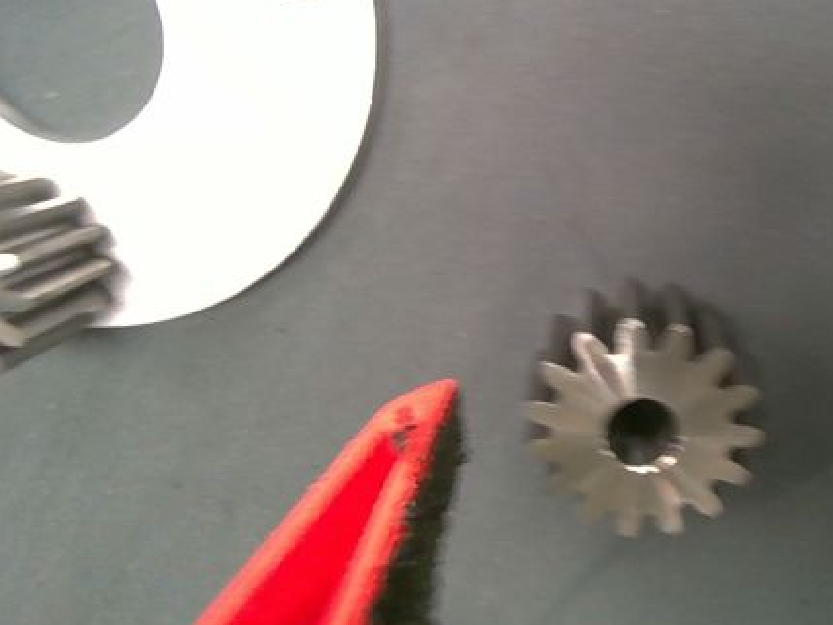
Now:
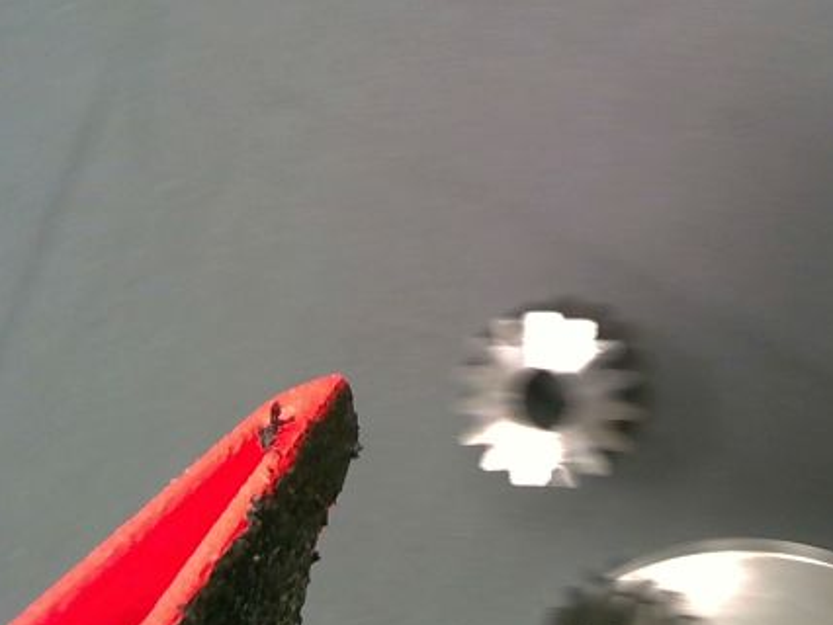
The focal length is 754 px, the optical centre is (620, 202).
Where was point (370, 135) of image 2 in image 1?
out of view
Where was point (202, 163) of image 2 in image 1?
out of view
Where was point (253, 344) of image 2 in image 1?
out of view
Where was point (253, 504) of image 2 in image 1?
on the gripper
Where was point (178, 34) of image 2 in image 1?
out of view
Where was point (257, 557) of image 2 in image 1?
on the gripper
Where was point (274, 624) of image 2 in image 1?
on the gripper
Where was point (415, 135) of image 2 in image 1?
out of view
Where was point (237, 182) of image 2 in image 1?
out of view
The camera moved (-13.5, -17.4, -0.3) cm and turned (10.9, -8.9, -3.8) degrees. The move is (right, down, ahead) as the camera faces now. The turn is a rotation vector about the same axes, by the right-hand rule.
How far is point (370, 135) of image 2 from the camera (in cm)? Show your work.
In image 1: out of view, so can't triangulate
Estimated depth ≈ 19.8 cm
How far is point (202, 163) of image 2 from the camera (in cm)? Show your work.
In image 1: out of view, so can't triangulate
Estimated depth ≈ 20.1 cm
